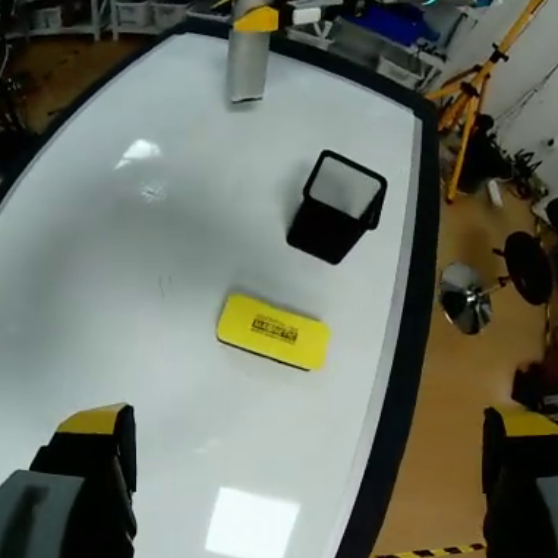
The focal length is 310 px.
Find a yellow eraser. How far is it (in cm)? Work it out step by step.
Pixel: (274, 333)
Edge pixels: (221, 314), (326, 350)
Size in the image = sqrt((326 - 221)**2 + (350 - 314)**2) = 111 px
Actual size ~ 11.1 cm
Distance from the camera = focal length * actual size / size in the image = 310 * 11.1 / 111 = 31.0 cm
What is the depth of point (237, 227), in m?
0.36
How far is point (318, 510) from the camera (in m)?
0.26
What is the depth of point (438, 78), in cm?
148.0
